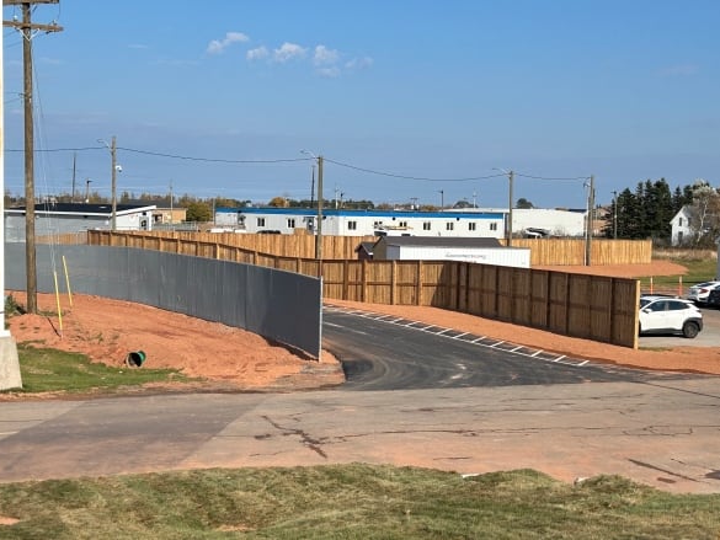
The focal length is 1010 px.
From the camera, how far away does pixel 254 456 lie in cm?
1655

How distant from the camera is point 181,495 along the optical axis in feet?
43.7

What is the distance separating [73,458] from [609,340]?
78.5 ft

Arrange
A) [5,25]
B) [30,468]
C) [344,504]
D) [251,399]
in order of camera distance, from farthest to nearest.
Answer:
[5,25] → [251,399] → [30,468] → [344,504]

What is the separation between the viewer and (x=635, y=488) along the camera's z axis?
13.6m

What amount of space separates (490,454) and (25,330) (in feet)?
66.7

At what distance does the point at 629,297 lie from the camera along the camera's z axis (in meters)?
35.2

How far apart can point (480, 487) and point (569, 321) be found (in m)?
25.9

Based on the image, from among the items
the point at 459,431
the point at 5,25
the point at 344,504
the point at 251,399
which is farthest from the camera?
the point at 5,25

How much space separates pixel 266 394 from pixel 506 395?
585 cm

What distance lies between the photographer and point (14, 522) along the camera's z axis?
1176 centimetres

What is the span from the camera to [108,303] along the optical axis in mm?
48460

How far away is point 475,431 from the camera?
1949cm

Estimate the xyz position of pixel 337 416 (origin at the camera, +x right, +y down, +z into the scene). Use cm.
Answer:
(-45, 302, 2093)

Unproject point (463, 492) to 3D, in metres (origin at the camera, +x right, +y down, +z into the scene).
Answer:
(1.37, 2.95, 13.40)

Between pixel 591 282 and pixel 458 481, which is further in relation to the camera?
pixel 591 282

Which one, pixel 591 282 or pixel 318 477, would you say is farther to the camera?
pixel 591 282

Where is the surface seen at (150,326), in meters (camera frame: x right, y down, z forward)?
(-7.59, 2.06, 37.18)

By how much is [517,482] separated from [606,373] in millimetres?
16267

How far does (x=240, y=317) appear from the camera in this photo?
126ft

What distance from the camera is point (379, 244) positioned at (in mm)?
65190

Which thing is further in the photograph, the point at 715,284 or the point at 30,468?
the point at 715,284

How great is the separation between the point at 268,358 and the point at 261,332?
5.48m
